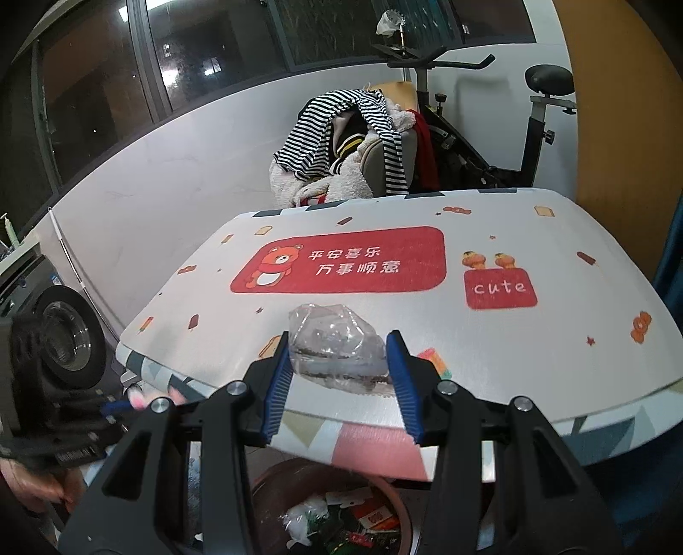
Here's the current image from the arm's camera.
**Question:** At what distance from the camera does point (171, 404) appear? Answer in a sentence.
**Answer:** Looking through the camera, point (171, 404) is about 6.3 centimeters away.

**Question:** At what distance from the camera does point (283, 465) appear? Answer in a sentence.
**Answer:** Looking through the camera, point (283, 465) is about 31.3 centimeters away.

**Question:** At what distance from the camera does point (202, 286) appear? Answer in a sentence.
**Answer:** Looking through the camera, point (202, 286) is about 49.2 centimeters away.

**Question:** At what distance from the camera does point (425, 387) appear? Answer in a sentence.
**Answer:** Looking through the camera, point (425, 387) is about 7.9 centimeters away.

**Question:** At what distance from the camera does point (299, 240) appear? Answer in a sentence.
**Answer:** Looking through the camera, point (299, 240) is about 53.7 centimeters away.

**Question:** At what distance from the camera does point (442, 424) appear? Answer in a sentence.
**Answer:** Looking through the camera, point (442, 424) is about 6.3 centimeters away.

